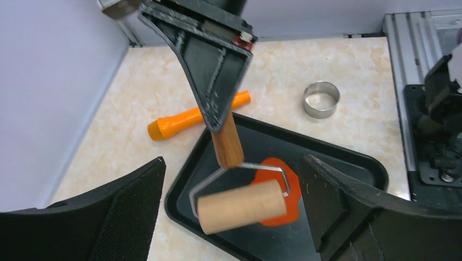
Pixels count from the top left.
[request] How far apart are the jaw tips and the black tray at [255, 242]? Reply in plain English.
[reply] About 0.299 metres straight-line.
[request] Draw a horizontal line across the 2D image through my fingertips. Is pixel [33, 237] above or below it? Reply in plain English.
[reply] Pixel [33, 237] appears below the fingertips in the 2D image.
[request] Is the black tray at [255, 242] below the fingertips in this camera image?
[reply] Yes.
